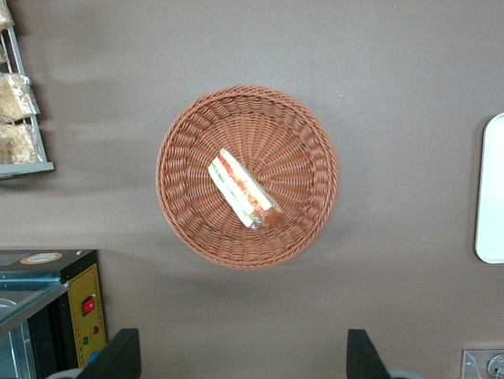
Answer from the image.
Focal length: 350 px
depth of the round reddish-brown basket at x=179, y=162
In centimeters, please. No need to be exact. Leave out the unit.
59
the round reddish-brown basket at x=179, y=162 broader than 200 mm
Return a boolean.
true
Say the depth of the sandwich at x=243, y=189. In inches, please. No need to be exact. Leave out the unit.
21
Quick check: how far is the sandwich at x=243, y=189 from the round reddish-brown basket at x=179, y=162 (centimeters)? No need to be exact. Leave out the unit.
14
